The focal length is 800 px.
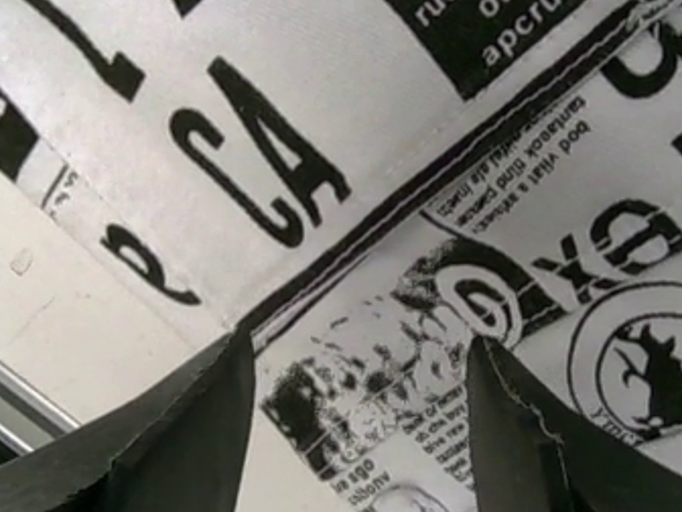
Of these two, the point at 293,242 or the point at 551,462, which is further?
the point at 293,242

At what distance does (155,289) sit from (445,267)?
0.090m

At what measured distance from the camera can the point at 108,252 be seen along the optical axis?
22.8 centimetres

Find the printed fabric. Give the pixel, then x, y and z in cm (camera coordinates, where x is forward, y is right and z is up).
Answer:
(555, 72), at (14.9, 4.1, 3.5)

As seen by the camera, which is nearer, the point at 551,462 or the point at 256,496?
the point at 551,462

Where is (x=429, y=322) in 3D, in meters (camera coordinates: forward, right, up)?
(0.192, 0.022, -0.016)

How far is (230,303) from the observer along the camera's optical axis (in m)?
0.217

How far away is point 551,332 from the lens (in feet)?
0.589

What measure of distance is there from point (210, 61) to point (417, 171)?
0.171 feet

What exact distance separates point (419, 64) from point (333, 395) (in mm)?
99

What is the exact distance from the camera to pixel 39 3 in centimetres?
19.0

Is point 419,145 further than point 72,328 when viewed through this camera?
No

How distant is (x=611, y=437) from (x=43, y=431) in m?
0.279

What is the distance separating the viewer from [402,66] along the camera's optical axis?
16.0cm

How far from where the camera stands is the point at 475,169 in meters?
0.166

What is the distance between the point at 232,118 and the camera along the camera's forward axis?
0.605 feet

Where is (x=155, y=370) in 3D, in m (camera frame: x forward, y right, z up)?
(0.268, -0.061, -0.038)

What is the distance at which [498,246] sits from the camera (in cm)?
17.4
